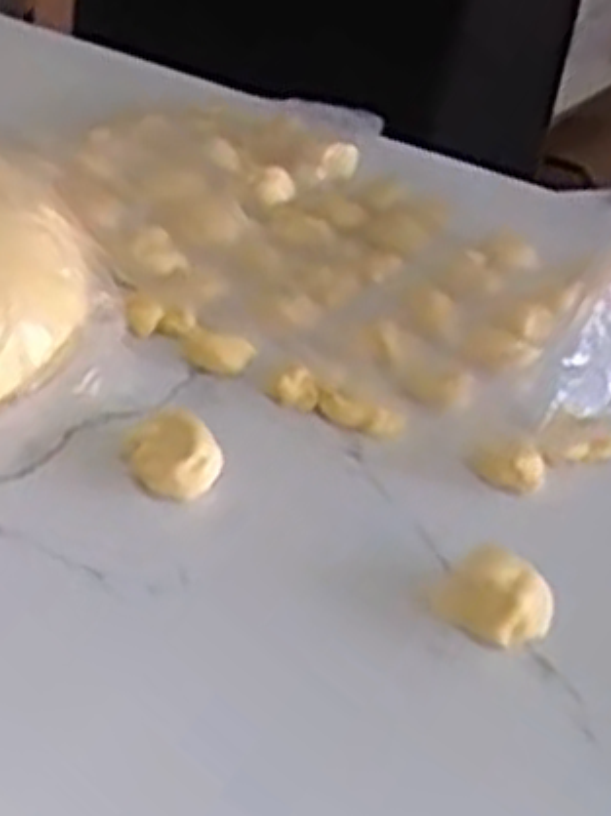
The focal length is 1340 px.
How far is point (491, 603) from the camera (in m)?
0.496
